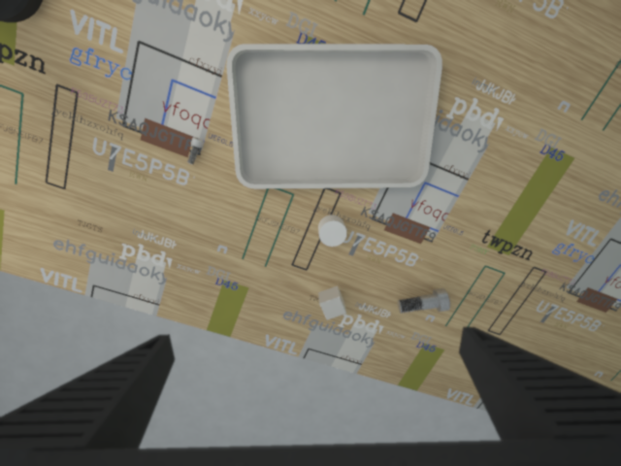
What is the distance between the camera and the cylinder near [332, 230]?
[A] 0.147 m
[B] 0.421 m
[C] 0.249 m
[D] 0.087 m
[B] 0.421 m
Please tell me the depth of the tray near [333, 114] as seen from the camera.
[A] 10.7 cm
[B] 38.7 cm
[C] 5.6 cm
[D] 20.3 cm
[B] 38.7 cm
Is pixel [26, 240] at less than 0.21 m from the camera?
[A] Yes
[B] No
[B] No
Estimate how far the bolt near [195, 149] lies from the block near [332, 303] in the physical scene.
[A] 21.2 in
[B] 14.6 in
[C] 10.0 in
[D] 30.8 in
[C] 10.0 in
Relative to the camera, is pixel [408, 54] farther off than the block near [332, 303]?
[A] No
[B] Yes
[A] No
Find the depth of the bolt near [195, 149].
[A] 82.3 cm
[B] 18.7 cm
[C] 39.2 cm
[C] 39.2 cm
